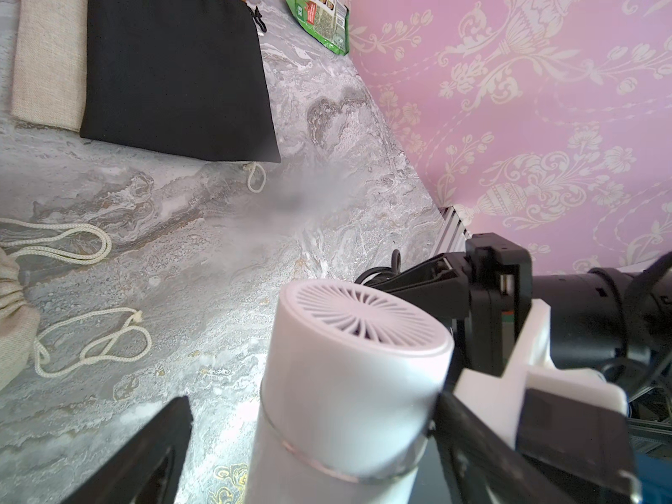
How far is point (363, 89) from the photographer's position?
61.7cm

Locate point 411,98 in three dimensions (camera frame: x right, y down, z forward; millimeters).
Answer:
(172, -335, 669)

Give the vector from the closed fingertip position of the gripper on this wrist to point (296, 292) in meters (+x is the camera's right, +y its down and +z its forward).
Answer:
(-0.007, -0.036, 0.005)

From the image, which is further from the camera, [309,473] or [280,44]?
[280,44]

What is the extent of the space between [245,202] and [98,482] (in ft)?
1.100

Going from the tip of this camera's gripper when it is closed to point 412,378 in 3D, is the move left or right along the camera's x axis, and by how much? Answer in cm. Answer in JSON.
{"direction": "right", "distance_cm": 2.9}

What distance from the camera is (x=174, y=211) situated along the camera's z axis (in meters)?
0.305

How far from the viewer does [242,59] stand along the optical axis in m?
0.381

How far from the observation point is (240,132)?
1.161ft

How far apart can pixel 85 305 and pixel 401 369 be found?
0.957 ft

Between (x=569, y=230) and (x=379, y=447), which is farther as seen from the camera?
(x=569, y=230)

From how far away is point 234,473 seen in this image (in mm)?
292

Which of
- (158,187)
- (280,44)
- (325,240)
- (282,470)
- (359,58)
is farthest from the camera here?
(359,58)

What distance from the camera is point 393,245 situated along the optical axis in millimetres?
563

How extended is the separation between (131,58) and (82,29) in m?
0.053

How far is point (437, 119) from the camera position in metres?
0.670

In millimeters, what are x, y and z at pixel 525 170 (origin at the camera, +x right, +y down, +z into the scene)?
(406, -167, 646)

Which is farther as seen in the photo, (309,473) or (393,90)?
(393,90)

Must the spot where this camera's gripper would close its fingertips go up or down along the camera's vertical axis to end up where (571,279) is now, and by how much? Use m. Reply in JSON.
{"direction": "up", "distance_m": 0.035}

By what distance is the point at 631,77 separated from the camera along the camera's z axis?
499 mm

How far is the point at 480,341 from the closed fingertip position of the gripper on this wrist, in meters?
0.108

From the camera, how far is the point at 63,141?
24.9 centimetres

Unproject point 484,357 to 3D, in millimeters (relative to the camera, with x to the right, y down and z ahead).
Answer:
(80, 54, 163)

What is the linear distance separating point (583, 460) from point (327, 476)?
68 mm

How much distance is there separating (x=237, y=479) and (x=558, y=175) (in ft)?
2.464

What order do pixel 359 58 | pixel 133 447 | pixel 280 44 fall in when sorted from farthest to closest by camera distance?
1. pixel 359 58
2. pixel 280 44
3. pixel 133 447
